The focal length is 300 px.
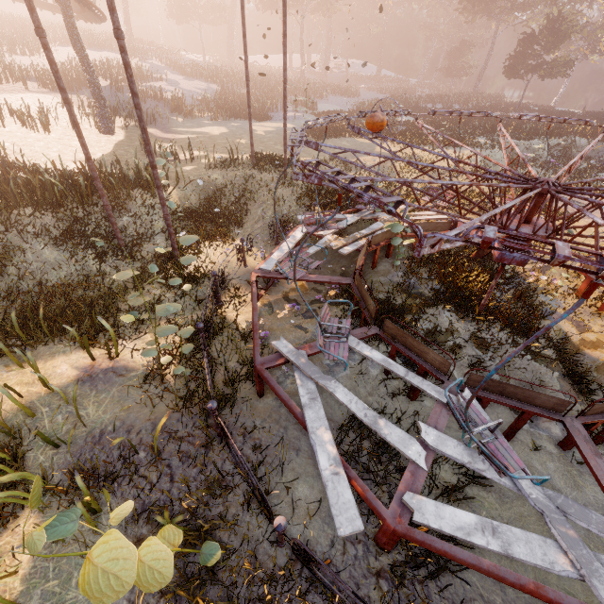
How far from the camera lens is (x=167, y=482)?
4.84 m

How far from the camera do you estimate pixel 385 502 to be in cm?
473

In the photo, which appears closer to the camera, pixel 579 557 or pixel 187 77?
pixel 579 557

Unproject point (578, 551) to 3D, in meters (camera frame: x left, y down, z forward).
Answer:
(-3.15, 2.83, 3.43)

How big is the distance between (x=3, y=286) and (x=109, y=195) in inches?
175

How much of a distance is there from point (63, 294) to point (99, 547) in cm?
852

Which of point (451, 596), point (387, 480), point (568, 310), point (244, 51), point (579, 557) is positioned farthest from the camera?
point (244, 51)

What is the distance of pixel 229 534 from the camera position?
14.0 feet

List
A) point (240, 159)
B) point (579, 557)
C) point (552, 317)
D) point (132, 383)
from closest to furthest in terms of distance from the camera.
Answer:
point (579, 557) < point (132, 383) < point (552, 317) < point (240, 159)

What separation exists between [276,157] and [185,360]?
13.3 m

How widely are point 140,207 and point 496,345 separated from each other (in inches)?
487

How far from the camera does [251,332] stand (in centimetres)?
781

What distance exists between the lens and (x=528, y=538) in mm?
3605

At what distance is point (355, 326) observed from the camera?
7574 mm

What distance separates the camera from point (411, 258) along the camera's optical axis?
949cm

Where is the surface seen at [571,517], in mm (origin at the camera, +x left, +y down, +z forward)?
(-3389, 2713, 3799)

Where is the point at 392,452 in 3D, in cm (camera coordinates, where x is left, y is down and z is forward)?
(-168, 280, 562)

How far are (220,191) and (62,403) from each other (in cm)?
1051

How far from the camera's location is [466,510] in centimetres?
482

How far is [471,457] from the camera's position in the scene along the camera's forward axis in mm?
4344

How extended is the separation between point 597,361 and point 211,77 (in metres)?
44.9

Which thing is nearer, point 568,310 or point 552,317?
point 568,310
